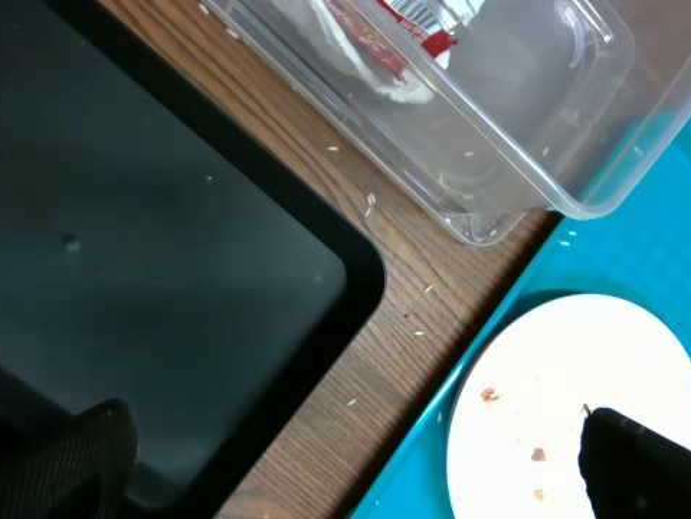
**Question:** you're the gripper. is the white plate seen at column 586, row 352 less than 16 cm from your fingertips? (Y/N)
**Answer:** N

**Question:** State the distance between the gripper fingertips and the black tray seen at column 133, row 268.
**Answer:** Right now, the black tray seen at column 133, row 268 is 18.6 cm from the gripper tips.

